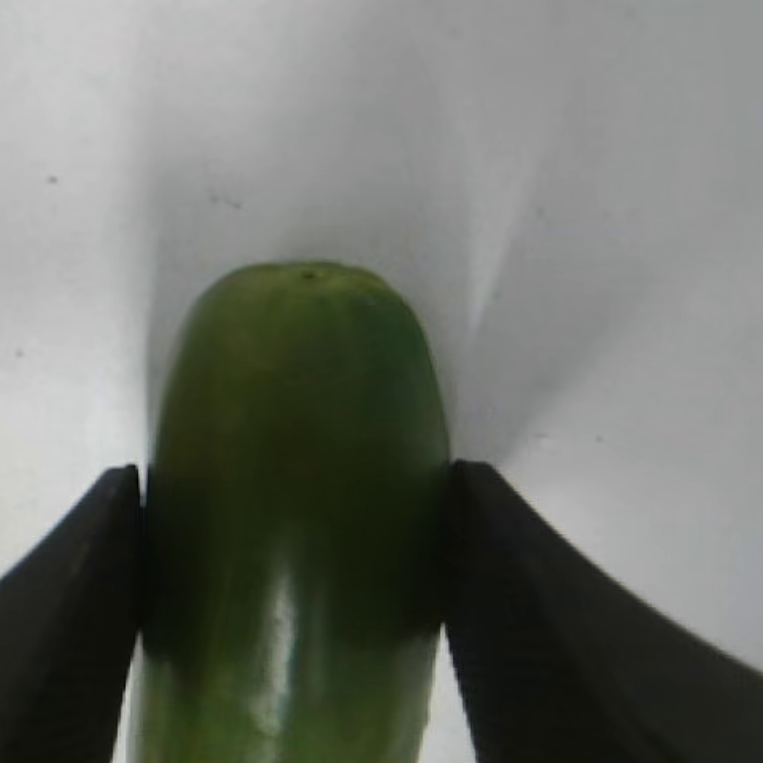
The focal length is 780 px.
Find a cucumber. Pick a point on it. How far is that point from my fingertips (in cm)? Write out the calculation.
Where the fingertips would meet: pixel (294, 516), depth: about 12.1 cm
Cucumber: pixel (296, 480), depth: about 9.4 cm
Ahead = object depth - fingertip depth = 9.4 - 12.1 = -2.7 cm
Right of the fingertips: about 0.0 cm
Down from the fingertips: about -1.0 cm
Total distance = sqrt(ahead^2 + right^2 + down^2) = sqrt((-2.7)^2 + 0.0^2 + (-1.0)^2) = 2.9 cm
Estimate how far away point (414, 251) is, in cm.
11.9
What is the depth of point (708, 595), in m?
0.135
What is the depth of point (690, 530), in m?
0.131
